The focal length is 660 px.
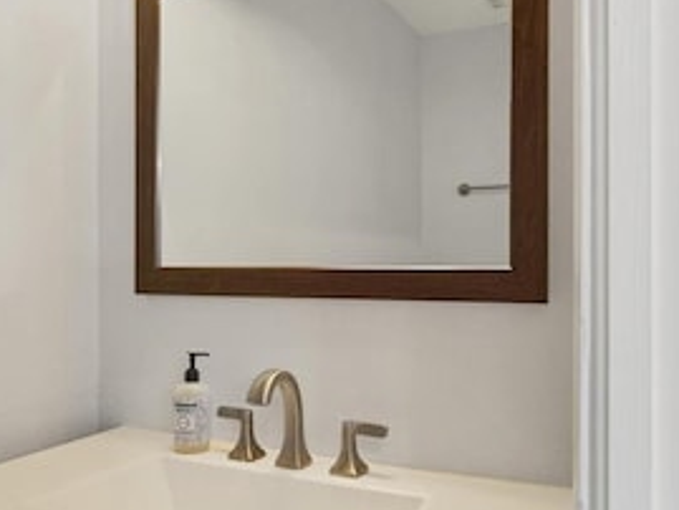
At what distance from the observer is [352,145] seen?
4.13ft

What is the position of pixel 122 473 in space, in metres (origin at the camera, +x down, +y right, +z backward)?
(0.39, -0.39, -1.17)

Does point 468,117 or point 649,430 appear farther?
point 468,117

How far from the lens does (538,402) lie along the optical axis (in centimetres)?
106

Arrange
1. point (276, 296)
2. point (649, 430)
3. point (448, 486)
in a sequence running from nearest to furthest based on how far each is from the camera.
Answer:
1. point (649, 430)
2. point (448, 486)
3. point (276, 296)

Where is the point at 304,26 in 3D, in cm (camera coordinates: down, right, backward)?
(-44, -7, -130)

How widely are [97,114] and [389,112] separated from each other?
680 millimetres

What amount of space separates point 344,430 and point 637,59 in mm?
822

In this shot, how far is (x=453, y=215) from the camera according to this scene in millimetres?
1130

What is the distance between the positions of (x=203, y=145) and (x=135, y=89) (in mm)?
209

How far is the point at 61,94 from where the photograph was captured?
1.39m

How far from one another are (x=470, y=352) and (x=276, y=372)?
13.1 inches

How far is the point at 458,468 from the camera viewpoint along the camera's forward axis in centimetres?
112

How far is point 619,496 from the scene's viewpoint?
0.48 meters

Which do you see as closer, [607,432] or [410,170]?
[607,432]

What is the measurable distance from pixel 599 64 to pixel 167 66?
43.4 inches

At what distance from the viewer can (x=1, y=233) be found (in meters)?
1.25

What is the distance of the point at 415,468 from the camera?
3.76 ft

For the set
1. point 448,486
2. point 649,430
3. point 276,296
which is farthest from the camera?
point 276,296

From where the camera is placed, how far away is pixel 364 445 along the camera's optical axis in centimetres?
120

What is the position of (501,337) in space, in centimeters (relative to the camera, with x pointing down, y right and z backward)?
(14, 26, -109)

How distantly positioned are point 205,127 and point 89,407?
0.66 meters

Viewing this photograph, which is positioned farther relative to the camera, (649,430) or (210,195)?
(210,195)
